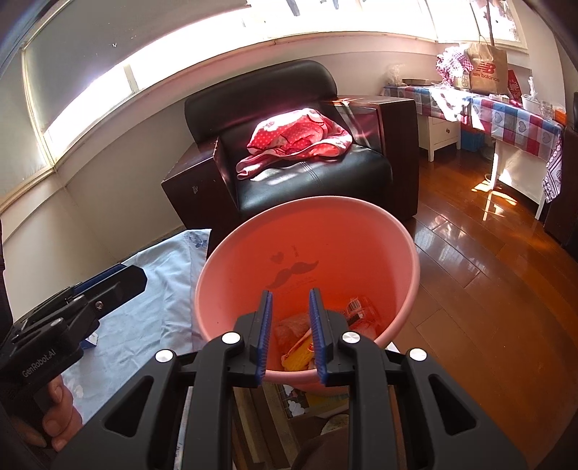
depth from camera for the surface at x=466, y=339 469 mm.
Tell me the distance from the camera to the surface at x=392, y=88. 1206 mm.
Could you check which is nearer to the camera, the surface at x=121, y=323 or the surface at x=118, y=219? The surface at x=121, y=323.
